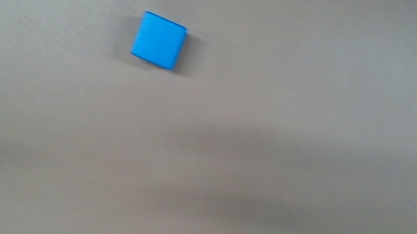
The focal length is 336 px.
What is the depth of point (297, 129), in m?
0.44
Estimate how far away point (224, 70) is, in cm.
42.2
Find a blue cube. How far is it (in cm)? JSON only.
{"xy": [160, 39], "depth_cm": 36.6}
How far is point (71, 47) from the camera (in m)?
0.42
